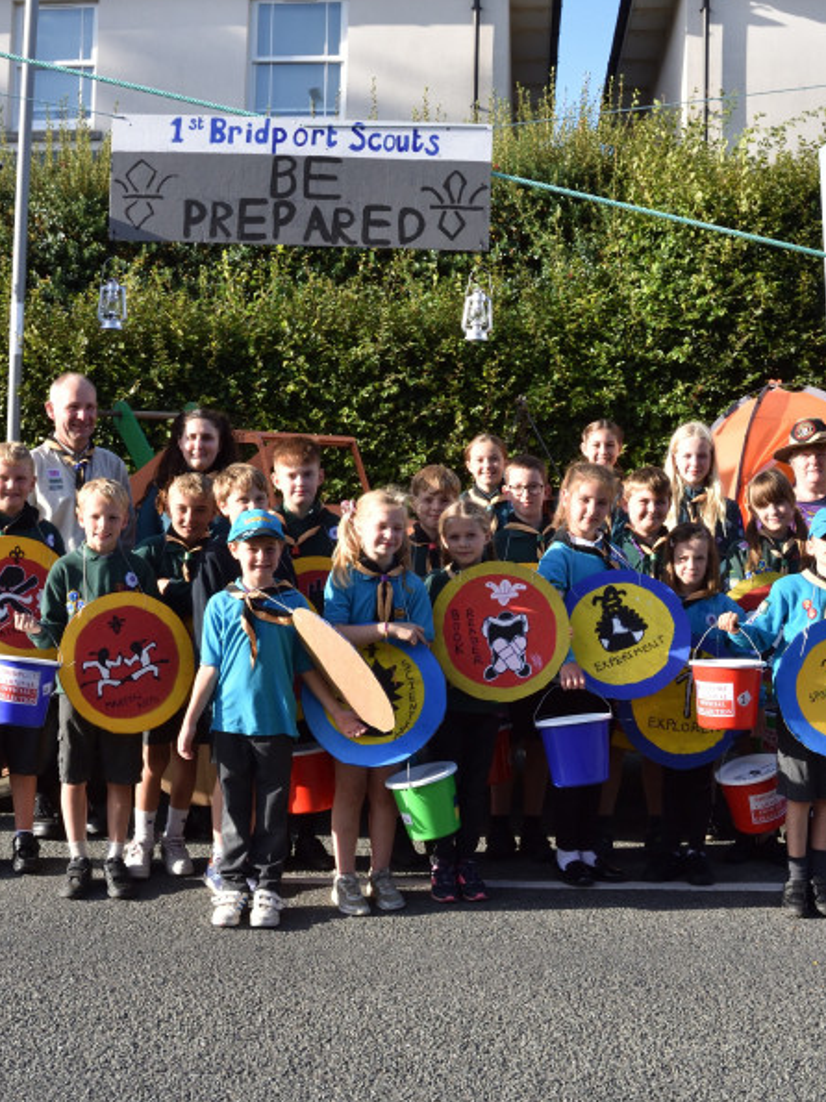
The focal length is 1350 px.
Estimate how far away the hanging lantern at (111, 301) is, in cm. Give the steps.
Edge pixels: (112, 279), (112, 329)
Physical span ≈ 35.0 cm
Span in pixels = 329 - 279 = 50 px
Depth = focal length * physical span / span in pixels = 1350 * 35.0 / 50 = 945.0 cm
